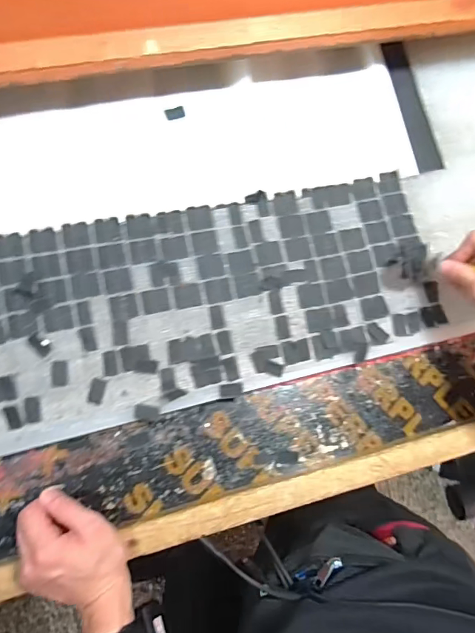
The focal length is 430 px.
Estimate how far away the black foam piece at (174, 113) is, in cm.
57.2
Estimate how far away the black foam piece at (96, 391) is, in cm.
50.7
